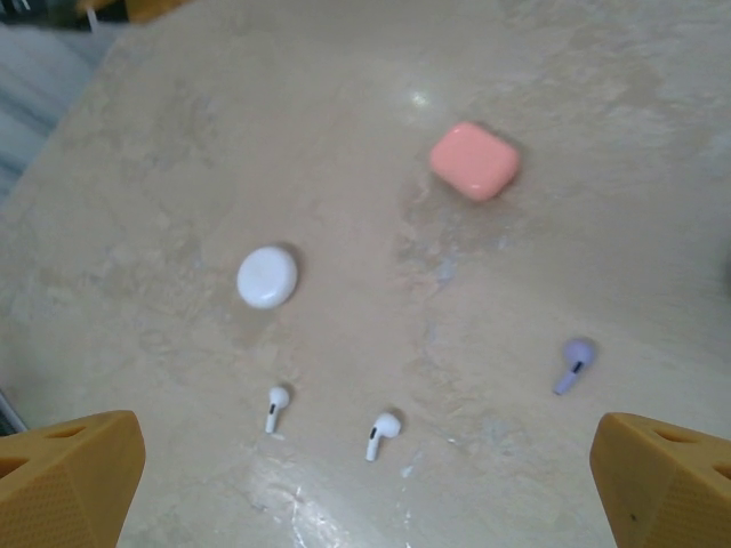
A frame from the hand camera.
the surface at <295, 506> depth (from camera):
30.0 centimetres
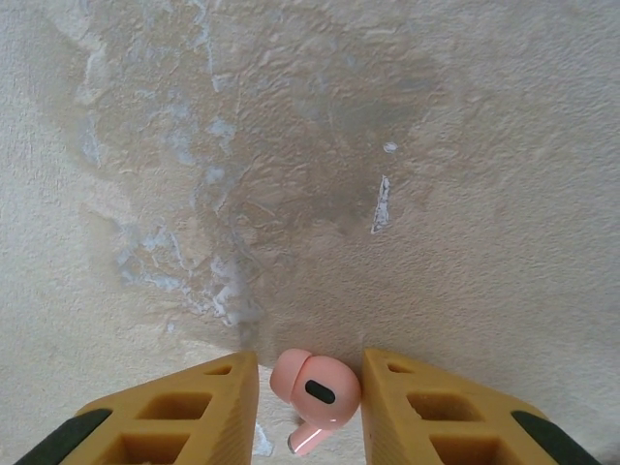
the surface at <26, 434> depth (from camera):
13.3 centimetres
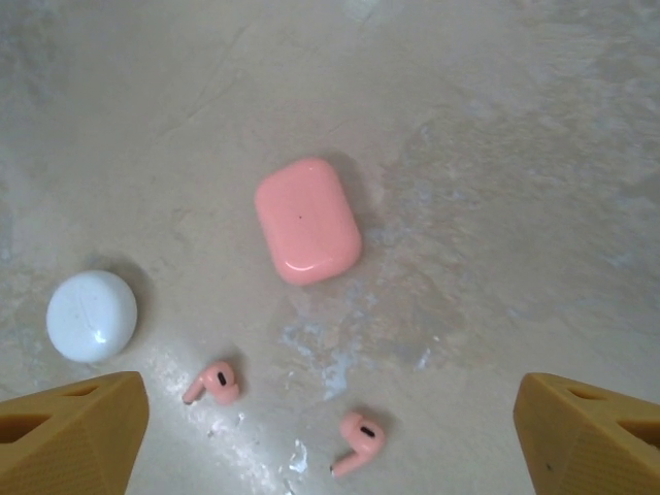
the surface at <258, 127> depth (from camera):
22.7 centimetres
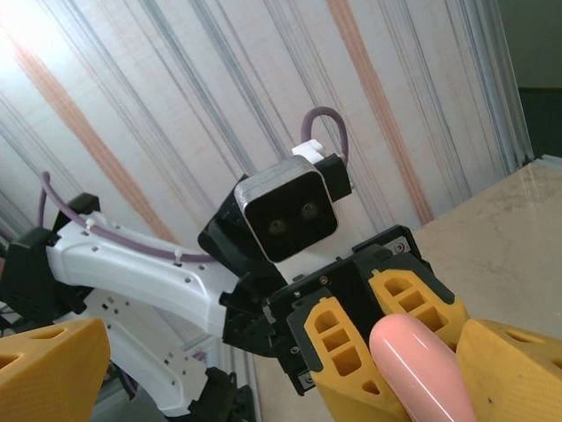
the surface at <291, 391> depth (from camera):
57.2 centimetres
